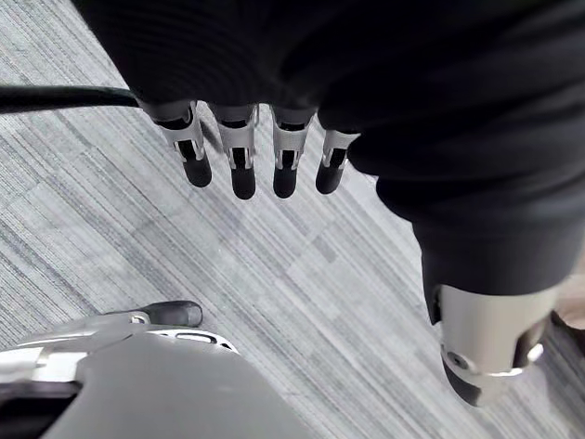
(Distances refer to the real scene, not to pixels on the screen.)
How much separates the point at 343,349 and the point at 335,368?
0.140ft

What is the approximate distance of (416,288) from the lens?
2.184 ft

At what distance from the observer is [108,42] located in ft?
0.240

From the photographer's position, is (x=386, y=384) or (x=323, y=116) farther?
(x=386, y=384)

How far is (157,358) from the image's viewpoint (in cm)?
18.1

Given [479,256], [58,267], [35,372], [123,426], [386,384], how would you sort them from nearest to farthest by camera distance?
[479,256]
[123,426]
[35,372]
[58,267]
[386,384]

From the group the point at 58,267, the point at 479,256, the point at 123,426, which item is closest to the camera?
the point at 479,256

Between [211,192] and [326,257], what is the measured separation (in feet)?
0.926

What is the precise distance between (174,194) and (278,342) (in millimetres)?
363

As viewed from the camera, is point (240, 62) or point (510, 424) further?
point (510, 424)

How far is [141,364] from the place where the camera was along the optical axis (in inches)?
6.77

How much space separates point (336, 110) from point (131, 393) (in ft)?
0.545

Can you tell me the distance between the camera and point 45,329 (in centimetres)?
47.6

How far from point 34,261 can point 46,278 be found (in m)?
0.036

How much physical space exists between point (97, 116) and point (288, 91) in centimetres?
60.5

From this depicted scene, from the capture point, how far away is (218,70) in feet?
0.254

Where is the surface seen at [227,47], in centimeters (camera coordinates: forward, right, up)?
(6.8, -1.5, 4.0)

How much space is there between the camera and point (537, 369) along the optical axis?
0.722m

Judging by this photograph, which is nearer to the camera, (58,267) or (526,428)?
(58,267)

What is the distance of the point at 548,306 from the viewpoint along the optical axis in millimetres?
65

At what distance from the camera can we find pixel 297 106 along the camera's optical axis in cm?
10.3

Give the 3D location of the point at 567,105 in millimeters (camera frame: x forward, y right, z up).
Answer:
(44, 44, 18)

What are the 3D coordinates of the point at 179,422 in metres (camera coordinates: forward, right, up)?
(0.134, -0.054, -0.098)
